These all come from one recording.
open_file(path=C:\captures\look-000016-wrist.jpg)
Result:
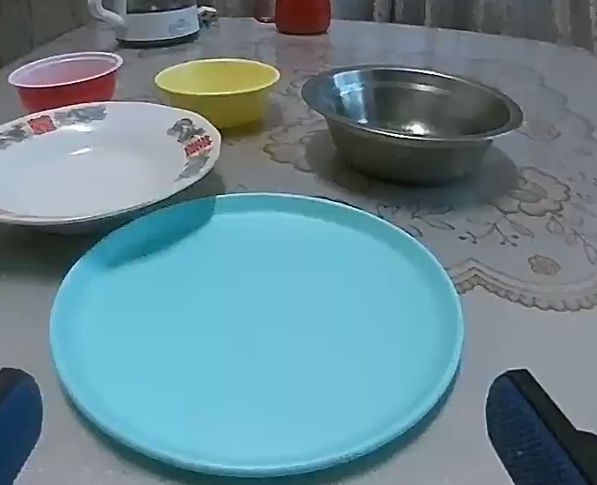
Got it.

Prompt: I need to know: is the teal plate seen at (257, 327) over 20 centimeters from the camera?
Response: yep

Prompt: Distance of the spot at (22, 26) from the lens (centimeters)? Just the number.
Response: 204.8

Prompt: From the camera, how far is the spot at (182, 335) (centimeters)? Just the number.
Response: 25.6

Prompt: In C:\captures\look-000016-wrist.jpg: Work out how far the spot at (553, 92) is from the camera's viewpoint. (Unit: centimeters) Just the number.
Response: 61.9

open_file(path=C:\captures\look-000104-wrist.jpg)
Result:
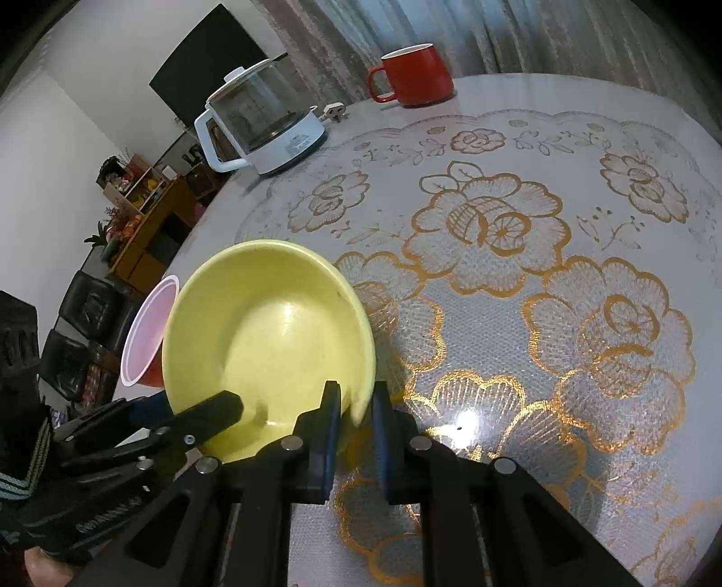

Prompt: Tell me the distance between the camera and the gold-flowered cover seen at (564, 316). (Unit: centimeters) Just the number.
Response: 11.2

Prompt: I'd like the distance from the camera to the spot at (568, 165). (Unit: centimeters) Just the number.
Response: 14.9

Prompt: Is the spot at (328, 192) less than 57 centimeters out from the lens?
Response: yep

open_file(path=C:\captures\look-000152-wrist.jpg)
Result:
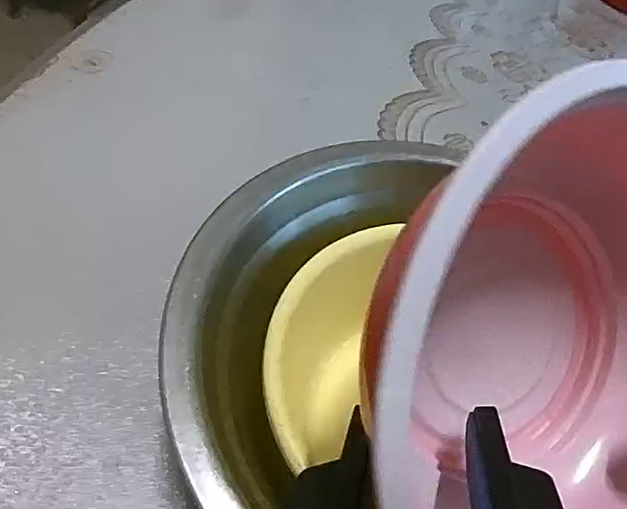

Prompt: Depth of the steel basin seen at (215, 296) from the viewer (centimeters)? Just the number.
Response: 14.3

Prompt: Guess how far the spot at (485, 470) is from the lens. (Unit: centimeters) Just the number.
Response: 8.8

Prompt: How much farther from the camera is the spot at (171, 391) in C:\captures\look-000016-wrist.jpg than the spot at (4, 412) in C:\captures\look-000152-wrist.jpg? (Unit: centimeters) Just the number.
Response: 6.7

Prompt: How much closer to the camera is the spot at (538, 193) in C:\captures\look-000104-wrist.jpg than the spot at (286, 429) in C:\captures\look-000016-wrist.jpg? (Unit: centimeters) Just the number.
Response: 6.2

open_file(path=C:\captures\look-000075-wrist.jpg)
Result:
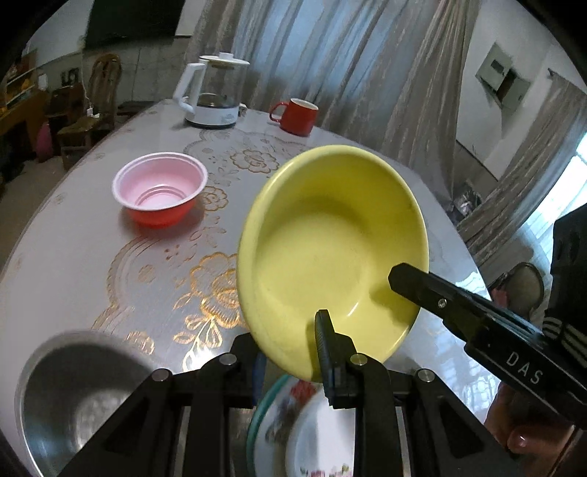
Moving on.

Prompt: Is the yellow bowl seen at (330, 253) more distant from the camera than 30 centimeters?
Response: nope

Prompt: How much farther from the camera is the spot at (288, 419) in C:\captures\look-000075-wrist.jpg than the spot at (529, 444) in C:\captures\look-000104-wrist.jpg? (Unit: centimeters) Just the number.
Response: 4.0

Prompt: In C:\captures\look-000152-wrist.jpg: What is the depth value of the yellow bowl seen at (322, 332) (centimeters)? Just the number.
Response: 16.7

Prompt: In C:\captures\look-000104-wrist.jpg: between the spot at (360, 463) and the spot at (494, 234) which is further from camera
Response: spot at (494, 234)

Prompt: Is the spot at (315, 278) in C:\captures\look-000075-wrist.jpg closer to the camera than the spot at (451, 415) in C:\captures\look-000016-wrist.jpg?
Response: yep

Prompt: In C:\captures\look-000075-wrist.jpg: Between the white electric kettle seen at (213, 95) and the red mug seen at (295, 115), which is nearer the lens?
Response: white electric kettle

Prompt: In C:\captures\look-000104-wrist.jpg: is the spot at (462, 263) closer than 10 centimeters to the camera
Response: nope

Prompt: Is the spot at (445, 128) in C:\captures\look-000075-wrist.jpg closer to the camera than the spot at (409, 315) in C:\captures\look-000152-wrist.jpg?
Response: nope

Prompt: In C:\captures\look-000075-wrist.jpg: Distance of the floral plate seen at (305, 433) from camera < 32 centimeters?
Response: yep

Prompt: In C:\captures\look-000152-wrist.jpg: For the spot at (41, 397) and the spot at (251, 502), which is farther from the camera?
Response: spot at (41, 397)

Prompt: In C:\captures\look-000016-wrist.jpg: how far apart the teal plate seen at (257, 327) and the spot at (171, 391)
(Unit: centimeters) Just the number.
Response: 5.6

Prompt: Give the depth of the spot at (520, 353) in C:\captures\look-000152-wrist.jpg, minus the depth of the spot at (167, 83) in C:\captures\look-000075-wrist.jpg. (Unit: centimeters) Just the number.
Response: -105.4

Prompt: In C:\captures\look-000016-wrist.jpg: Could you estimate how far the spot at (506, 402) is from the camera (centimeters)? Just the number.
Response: 10.0

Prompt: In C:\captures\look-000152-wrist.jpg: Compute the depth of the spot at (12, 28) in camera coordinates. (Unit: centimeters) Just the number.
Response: 170.0

